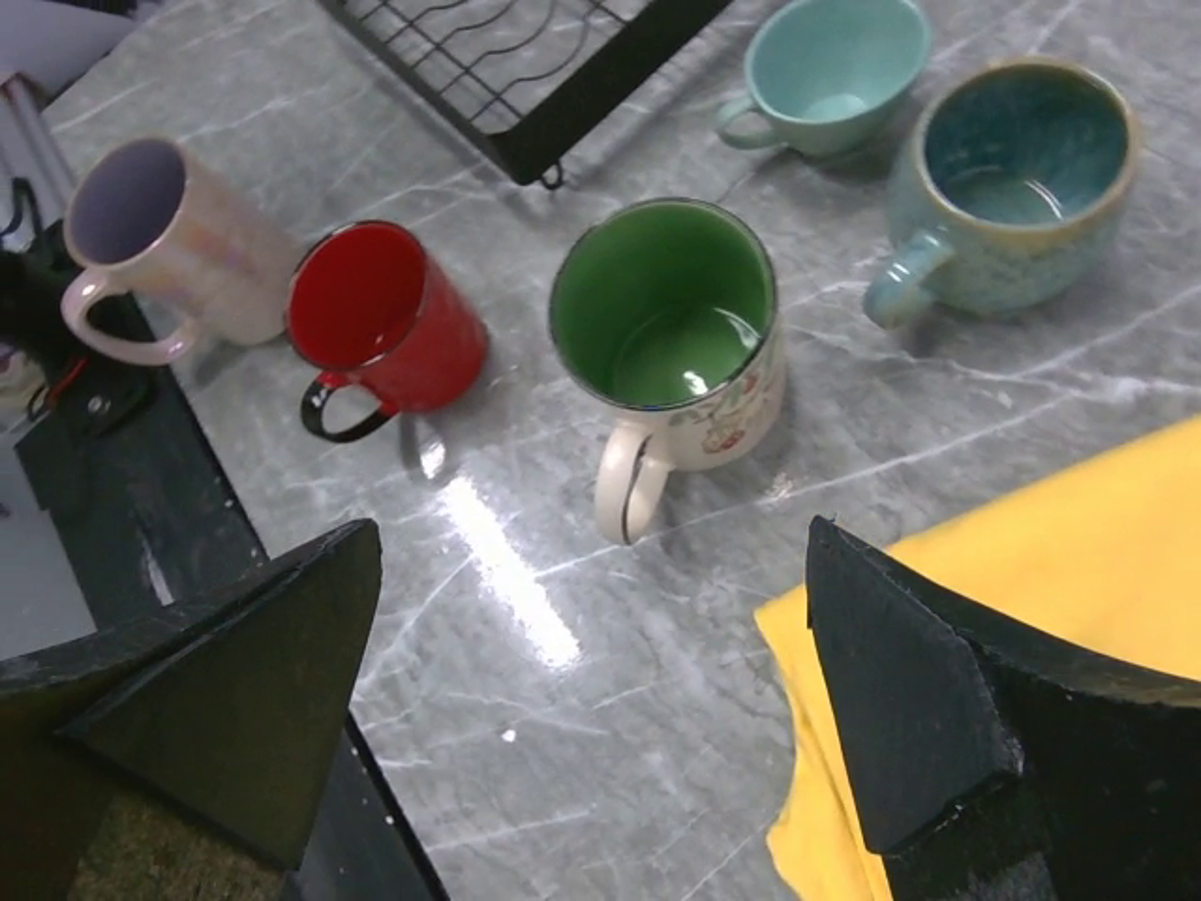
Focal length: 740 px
If the photo were cut vertically halfway between the cream mug seen at 122,207 and the light teal cup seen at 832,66, would the cream mug seen at 122,207 be on the right or left piece?
Answer: left
To push the cream mug seen at 122,207 closer to the light teal cup, which way in the camera image should the gripper shove it, left or right?
Answer: right
With columns numbered from the right edge, is the column shift that would bring the red mug seen at 381,320 to the centre positive or negative?
Answer: negative
If fog creeps into the image from the bottom edge, which of the cream mug seen at 122,207 or the light teal cup is swallowed first?
Answer: the cream mug
To drag a selection box from the center of the light teal cup to the center of the cream mug seen at 122,207 in top-origin pixel coordinates, would the y displacement be positive or negative?
Answer: positive
